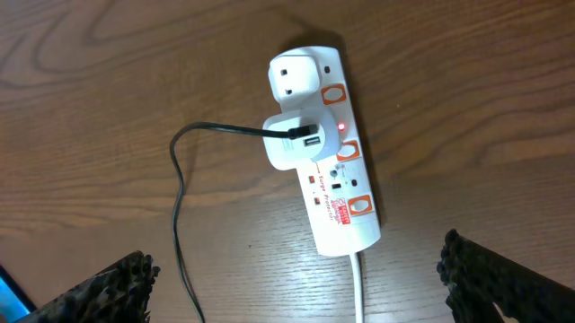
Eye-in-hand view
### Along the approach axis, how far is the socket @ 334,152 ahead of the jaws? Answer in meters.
Roughly 0.164m

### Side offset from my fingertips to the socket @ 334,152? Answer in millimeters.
43mm to the right

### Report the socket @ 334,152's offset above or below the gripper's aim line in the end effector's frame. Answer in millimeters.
29mm down

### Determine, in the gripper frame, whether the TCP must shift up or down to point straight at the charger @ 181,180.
Down

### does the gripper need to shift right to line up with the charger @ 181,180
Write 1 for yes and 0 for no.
0

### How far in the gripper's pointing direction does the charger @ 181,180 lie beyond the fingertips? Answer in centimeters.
Roughly 24.8cm

